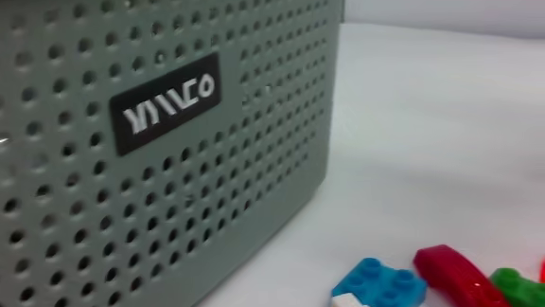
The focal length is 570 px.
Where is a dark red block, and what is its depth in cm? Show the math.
Location: (448, 273)
Opposite edges: (450, 298), (478, 269)
Size in the image = sqrt((478 - 450)^2 + (298 - 269)^2) = 40 px
Actual size ≈ 1.8 cm
Distance from the camera = focal length * actual size / size in the image = 570 * 1.8 / 40 = 25.6 cm
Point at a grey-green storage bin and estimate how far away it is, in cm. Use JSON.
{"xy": [135, 90], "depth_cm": 19.6}
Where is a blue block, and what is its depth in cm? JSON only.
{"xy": [395, 292], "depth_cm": 25.1}
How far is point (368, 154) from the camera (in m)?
0.42
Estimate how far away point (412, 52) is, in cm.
68.6
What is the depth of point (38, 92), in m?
0.17
